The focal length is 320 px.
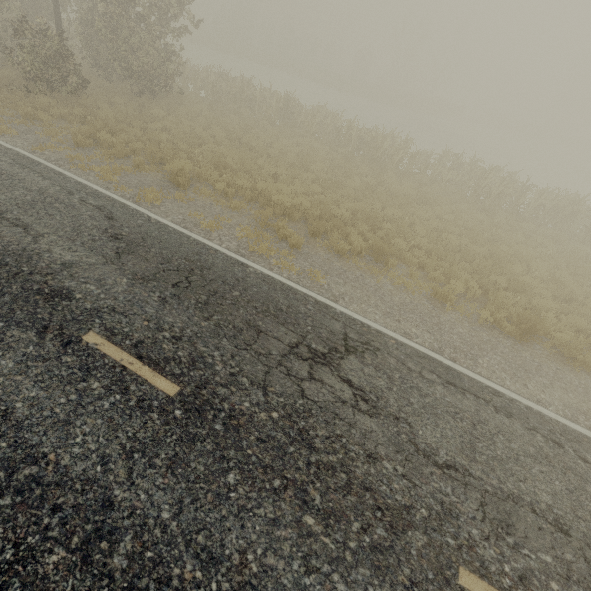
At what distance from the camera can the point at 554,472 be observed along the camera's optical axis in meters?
5.08

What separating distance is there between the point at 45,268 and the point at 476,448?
797 cm

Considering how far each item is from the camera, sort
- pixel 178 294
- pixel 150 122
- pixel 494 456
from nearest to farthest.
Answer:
pixel 494 456 < pixel 178 294 < pixel 150 122

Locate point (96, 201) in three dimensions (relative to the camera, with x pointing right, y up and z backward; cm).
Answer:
(-503, 236, -794)

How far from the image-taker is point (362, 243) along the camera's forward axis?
9.29 m

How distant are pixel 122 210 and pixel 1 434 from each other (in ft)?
18.9

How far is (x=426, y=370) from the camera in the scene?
6188 mm

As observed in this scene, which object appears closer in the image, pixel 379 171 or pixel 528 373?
pixel 528 373

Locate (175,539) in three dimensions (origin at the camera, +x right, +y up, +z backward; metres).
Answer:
(-1.25, -2.55, -3.29)

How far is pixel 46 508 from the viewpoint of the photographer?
10.6 ft

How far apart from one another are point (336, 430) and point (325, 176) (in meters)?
11.3

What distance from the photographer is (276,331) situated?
19.5 feet

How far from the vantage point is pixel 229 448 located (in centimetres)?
410

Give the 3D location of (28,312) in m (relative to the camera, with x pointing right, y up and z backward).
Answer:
(-4.20, -0.27, -4.92)

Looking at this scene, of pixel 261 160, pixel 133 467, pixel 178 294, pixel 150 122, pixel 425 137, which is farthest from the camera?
pixel 425 137

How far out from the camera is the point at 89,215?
24.2 feet

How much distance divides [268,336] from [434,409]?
3.10 meters

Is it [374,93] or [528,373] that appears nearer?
[528,373]

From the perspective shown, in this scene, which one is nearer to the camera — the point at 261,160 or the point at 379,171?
the point at 261,160
